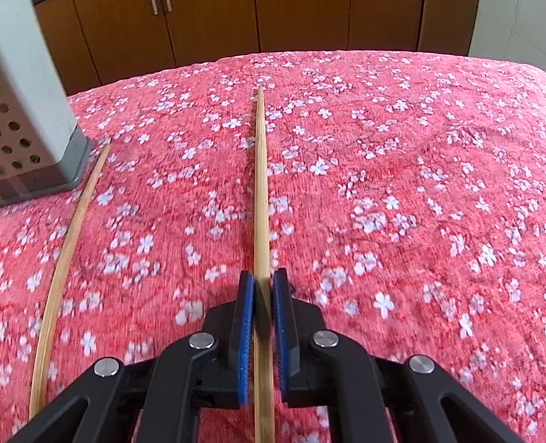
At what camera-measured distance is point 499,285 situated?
12.2 centimetres

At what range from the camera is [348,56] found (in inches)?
11.02

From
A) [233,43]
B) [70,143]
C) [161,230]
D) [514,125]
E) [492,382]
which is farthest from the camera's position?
[233,43]

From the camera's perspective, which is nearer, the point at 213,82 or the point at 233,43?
the point at 213,82

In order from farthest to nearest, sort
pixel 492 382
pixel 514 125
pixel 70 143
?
pixel 514 125, pixel 70 143, pixel 492 382

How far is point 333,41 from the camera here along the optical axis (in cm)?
123.4

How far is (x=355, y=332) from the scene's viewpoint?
0.117m

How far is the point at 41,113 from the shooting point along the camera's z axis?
0.465 feet

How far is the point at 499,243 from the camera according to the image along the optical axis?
137 millimetres

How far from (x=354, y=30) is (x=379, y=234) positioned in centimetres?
141.1

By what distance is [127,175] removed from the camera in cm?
18.2

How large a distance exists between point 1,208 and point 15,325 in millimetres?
112

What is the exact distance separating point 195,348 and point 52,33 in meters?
1.541

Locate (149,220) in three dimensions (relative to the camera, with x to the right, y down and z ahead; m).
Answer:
(-0.067, 0.000, 0.160)

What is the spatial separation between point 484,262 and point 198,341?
139 millimetres

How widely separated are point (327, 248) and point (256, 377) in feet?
0.222

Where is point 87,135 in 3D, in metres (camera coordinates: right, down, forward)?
(-0.154, -0.070, 0.217)

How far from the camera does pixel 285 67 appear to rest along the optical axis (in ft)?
0.861

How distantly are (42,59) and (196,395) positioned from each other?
20.5 centimetres

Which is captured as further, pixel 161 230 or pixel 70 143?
pixel 70 143

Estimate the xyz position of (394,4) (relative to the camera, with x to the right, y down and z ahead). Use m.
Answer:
(0.571, -0.986, 1.090)

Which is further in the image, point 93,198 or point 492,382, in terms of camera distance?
point 93,198

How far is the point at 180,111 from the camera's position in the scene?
224mm
